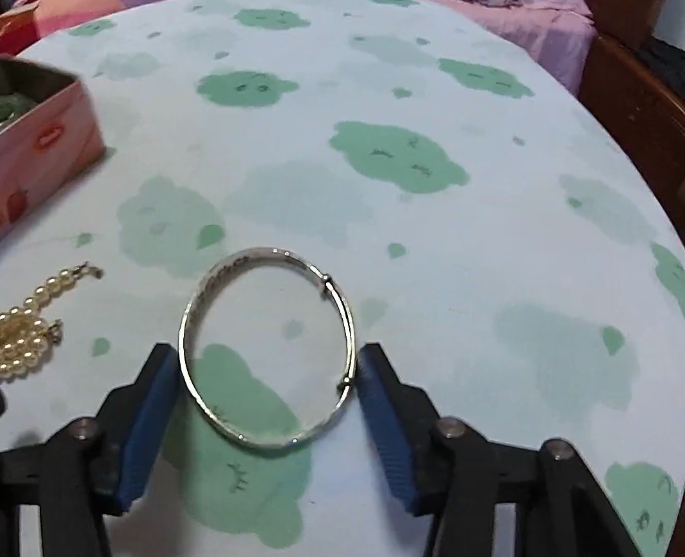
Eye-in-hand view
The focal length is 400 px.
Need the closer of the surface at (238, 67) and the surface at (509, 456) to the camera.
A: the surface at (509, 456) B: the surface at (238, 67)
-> A: the surface at (509, 456)
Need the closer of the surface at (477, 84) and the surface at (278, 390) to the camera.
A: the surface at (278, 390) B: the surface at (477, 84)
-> A: the surface at (278, 390)
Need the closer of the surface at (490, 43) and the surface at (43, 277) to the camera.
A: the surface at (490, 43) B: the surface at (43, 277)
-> B: the surface at (43, 277)
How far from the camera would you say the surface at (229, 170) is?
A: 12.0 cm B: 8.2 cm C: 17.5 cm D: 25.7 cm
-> C: 17.5 cm
